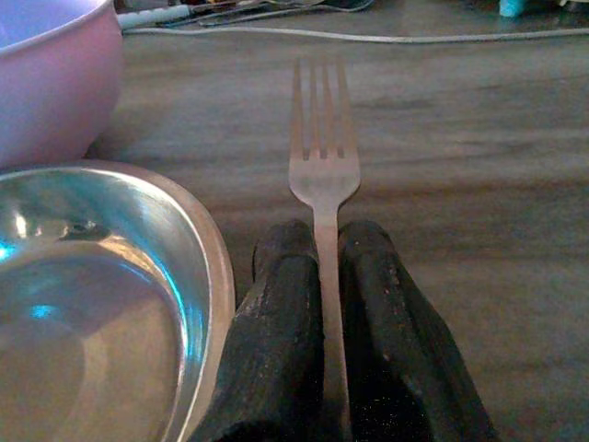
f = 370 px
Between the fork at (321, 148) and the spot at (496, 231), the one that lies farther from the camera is the fork at (321, 148).
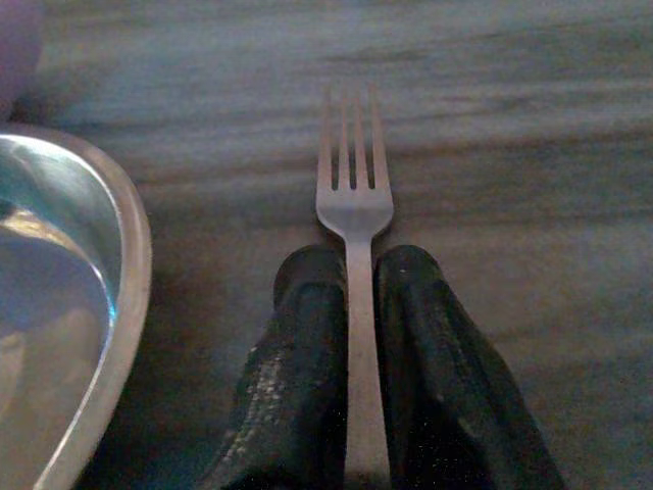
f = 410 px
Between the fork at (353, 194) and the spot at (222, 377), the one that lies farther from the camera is the fork at (353, 194).
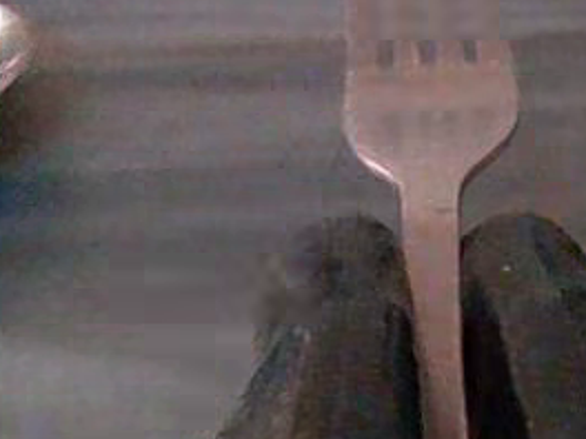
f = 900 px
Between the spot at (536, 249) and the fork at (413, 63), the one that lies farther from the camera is the fork at (413, 63).
